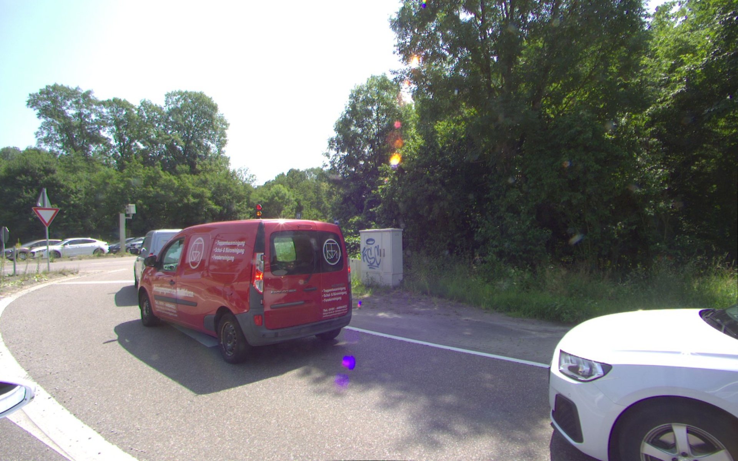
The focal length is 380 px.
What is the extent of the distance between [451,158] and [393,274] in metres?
5.66

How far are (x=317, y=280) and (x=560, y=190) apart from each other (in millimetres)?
8105

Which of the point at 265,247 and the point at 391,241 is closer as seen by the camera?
the point at 265,247

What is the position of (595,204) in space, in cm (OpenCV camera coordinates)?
(643, -90, 1076)

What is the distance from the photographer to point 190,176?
53305mm

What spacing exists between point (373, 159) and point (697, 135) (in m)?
13.8

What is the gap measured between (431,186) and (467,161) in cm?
158

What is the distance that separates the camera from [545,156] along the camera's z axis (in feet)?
34.5

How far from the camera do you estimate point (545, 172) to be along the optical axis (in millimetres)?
10327

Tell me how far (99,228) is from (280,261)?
2072 inches

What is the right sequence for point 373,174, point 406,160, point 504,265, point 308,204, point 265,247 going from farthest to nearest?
1. point 308,204
2. point 373,174
3. point 406,160
4. point 504,265
5. point 265,247

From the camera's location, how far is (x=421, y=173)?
13046mm

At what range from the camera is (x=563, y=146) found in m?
10.5

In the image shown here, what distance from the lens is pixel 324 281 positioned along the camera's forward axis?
5.09 metres

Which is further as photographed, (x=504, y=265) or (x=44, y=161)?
(x=44, y=161)

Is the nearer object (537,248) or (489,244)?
(537,248)

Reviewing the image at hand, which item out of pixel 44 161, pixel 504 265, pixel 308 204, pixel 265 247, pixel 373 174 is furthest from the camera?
pixel 308 204

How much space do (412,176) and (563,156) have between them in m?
4.68

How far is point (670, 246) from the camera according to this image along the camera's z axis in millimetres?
11248

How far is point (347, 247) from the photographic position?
550 centimetres

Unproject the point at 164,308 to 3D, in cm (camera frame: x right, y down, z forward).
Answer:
(-336, 112, 618)

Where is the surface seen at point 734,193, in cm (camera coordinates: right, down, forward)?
(1209, -142, 1251)

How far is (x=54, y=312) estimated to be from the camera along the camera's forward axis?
25.8ft
